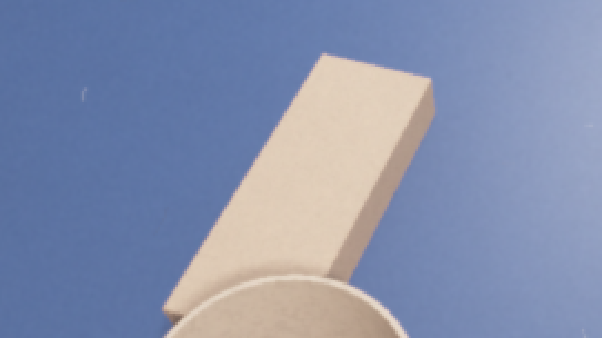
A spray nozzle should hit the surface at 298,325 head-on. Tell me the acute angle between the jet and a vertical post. 85°.
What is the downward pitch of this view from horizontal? 50°.
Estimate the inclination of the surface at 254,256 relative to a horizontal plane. 0°.
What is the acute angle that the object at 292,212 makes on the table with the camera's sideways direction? 63°.
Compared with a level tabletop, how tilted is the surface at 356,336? 85°.
